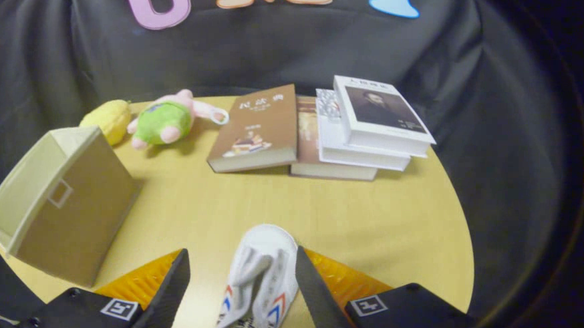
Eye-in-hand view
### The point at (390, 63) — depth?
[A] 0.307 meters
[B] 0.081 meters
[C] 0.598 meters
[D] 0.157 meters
[C]

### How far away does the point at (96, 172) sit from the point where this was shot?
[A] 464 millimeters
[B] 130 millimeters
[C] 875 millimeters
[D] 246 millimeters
[D]

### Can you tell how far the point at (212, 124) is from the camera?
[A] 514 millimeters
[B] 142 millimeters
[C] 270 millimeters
[A]

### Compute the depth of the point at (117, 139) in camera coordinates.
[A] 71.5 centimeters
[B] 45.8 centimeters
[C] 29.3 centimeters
[B]

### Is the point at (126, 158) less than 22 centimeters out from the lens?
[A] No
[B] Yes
[A]

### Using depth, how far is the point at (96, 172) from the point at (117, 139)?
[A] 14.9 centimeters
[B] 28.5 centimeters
[B]

